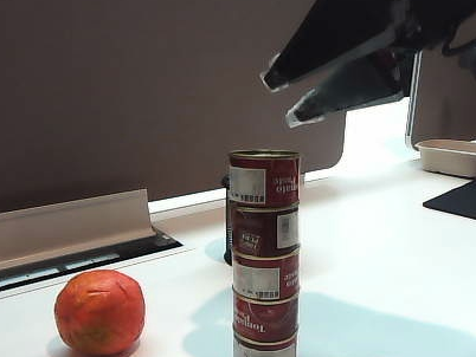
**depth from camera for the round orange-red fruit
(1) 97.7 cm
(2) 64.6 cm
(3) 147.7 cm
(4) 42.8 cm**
(4)

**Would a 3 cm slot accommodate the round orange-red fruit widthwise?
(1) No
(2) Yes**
(1)

